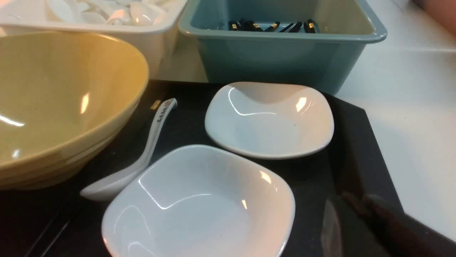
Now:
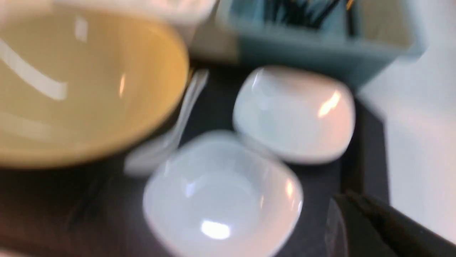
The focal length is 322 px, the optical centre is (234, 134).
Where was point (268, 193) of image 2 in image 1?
[253, 192]
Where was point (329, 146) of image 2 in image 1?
[312, 141]
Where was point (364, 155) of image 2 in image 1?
[352, 146]
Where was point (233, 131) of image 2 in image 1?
[208, 145]
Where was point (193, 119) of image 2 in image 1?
[163, 139]
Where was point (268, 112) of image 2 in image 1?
[243, 121]
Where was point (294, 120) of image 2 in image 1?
[272, 126]
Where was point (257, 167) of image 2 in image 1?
[237, 168]
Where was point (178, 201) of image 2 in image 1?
[148, 214]
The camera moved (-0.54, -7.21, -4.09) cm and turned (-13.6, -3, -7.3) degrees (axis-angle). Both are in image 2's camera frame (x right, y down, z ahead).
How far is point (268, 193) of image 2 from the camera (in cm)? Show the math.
In image 1: (253, 192)
Lens distortion: small
With the camera's turn undone = (253, 192) rotated by (13.6, 3, 7.3) degrees = (267, 118)
Disparity in y = 118 − 193 = -75 px
Pixels from centre = 118 − 134 = -16 px
Depth = (focal length × move down − pixels from centre × move ahead) ÷ disparity = (322 × (-7.21) − (-16) × (-4.09)) ÷ (-75) = (-2321.62 − 65.44) ÷ (-75) = -2387.06 ÷ (-75) = 31.8 cm
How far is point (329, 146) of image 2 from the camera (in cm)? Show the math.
In image 1: (312, 141)
Lens distortion: small
With the camera's turn undone = (312, 141) rotated by (13.6, 3, 7.3) degrees = (335, 75)
Disparity in y = 75 − 146 = -71 px
Pixels from centre = 75 − 134 = -59 px
Depth = (focal length × move down − pixels from centre × move ahead) ÷ disparity = (322 × (-7.21) − (-59) × (-4.09)) ÷ (-71) = (-2321.62 − 241.31) ÷ (-71) = -2562.93 ÷ (-71) = 36.1 cm
